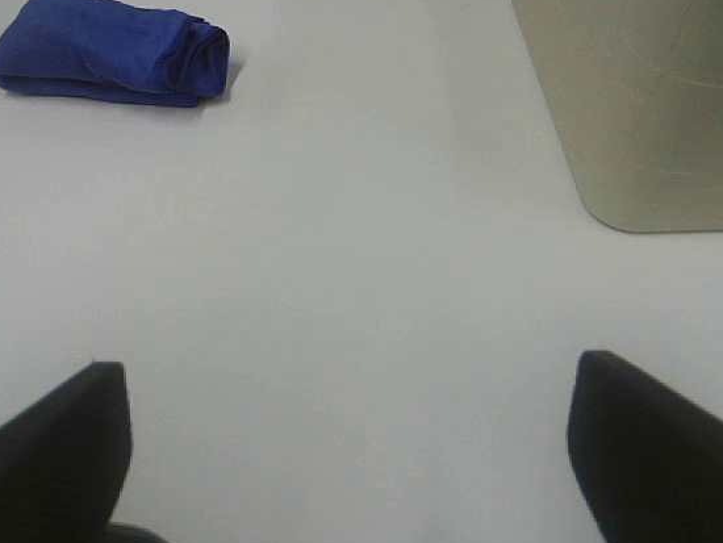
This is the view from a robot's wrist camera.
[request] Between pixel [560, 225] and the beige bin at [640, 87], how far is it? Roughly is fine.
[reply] around 122 millimetres
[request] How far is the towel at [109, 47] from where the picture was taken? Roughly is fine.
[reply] around 485 millimetres
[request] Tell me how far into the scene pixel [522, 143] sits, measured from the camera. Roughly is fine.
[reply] around 493 millimetres
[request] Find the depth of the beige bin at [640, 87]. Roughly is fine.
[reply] around 347 millimetres
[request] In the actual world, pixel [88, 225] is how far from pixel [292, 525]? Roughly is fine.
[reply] around 242 millimetres
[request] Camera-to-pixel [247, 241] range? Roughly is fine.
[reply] around 439 millimetres
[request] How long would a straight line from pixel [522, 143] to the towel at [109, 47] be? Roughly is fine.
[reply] around 319 millimetres
